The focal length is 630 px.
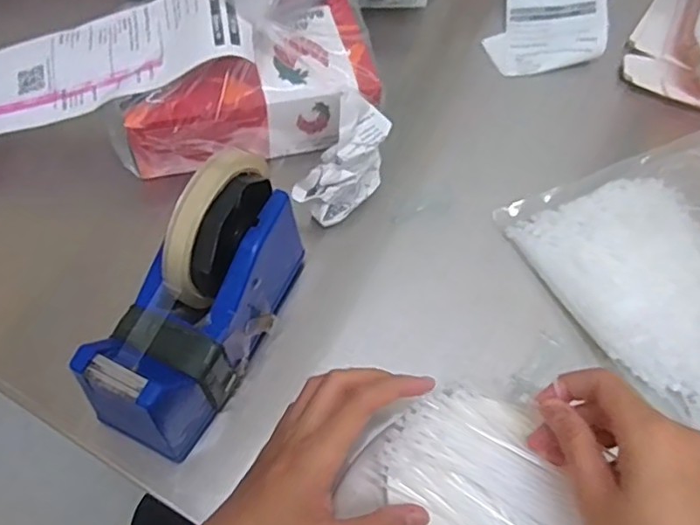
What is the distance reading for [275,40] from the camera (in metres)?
0.441

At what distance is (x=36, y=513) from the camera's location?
1003mm

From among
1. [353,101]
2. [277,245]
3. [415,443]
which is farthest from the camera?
[353,101]

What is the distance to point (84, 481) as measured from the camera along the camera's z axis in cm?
102.7

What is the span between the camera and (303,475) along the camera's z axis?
0.979 feet

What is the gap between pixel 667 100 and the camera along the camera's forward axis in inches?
21.28

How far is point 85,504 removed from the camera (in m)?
1.015

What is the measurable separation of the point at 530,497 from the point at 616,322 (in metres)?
0.143

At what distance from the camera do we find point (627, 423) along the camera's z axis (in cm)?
28.6

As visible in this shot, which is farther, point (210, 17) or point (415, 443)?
point (210, 17)

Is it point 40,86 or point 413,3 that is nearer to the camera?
point 40,86

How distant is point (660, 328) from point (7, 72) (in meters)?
0.471

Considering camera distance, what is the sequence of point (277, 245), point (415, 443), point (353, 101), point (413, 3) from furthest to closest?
point (413, 3), point (353, 101), point (277, 245), point (415, 443)

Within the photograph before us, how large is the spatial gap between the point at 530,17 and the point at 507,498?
16.23 inches

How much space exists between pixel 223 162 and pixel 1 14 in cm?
37.6

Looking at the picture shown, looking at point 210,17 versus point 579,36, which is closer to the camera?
point 210,17

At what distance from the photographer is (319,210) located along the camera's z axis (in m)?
0.440

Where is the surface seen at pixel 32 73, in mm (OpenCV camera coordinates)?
(-221, -130, 434)

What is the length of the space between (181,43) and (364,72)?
0.411 feet

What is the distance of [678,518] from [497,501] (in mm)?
89

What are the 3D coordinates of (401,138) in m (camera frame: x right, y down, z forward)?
(0.062, -0.152, 0.808)

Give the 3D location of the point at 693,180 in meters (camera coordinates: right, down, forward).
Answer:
(0.249, -0.058, 0.483)

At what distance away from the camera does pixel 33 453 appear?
105.5cm
